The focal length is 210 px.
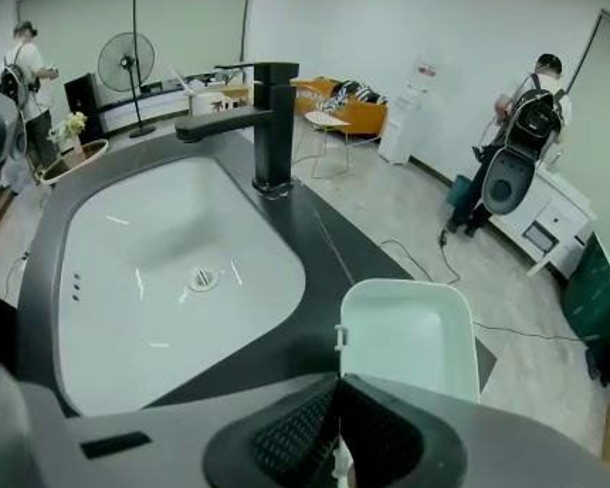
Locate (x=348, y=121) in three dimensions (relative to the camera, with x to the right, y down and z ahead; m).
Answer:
(0.504, -1.587, 2.550)

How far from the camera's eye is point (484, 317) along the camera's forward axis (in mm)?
996

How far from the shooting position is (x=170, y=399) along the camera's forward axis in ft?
0.463

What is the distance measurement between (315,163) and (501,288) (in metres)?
2.025

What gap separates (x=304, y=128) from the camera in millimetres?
2964

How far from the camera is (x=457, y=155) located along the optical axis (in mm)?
1962

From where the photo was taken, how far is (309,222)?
0.987 ft

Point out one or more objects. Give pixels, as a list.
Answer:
- pale mint dish (412, 335)

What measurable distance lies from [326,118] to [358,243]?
1.889 metres

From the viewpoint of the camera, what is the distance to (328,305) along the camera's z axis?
0.211m

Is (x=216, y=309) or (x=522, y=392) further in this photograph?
(x=522, y=392)

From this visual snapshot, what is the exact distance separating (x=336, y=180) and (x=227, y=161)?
1.640 meters

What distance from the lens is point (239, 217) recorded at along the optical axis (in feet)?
1.231

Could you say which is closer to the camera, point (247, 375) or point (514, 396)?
point (247, 375)

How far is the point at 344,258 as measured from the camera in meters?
0.256

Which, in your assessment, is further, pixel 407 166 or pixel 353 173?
pixel 407 166

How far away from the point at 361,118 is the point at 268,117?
283.6 centimetres

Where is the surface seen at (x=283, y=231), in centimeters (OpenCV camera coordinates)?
(-2.9, -1.6, 28.6)
